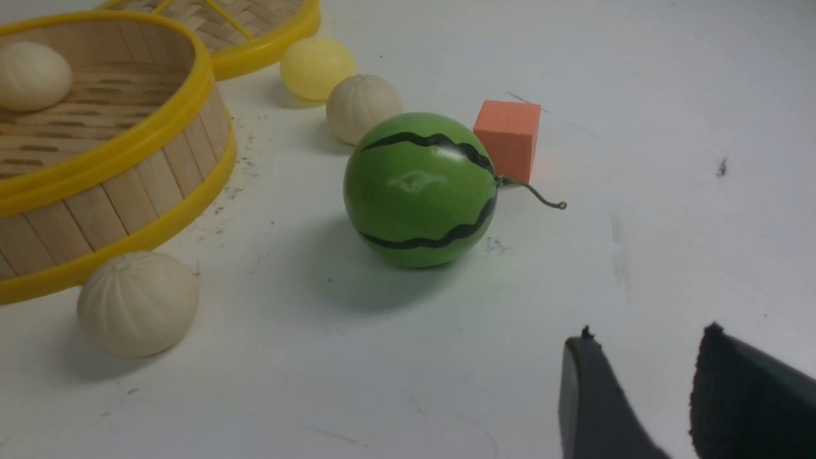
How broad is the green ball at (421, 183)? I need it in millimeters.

roughly 69 millimetres

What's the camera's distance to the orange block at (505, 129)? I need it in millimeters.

roughly 317 millimetres

